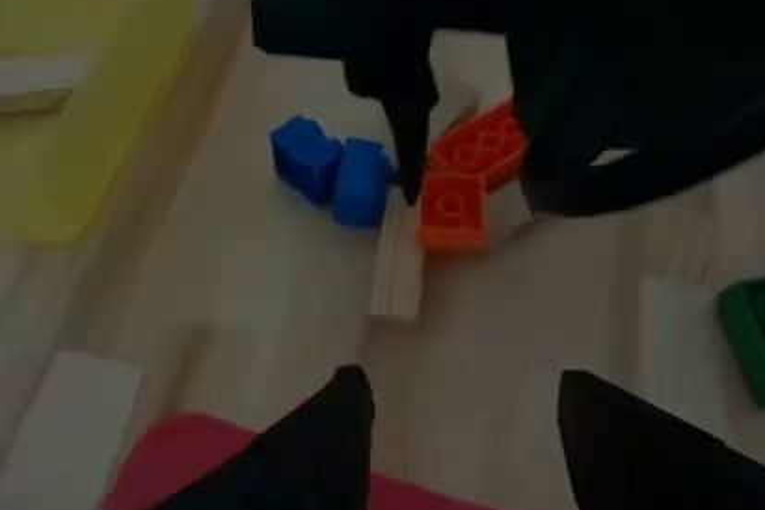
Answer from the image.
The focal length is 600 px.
The span of the blue brick at (306, 151) from edge to edge is 1.5 inches.
